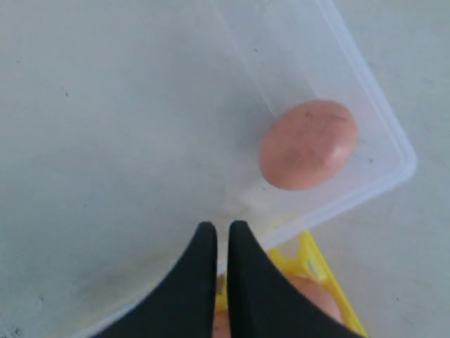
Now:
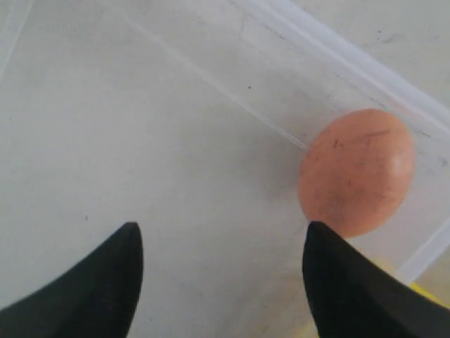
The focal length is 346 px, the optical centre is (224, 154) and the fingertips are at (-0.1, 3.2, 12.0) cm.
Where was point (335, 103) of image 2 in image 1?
[311, 90]
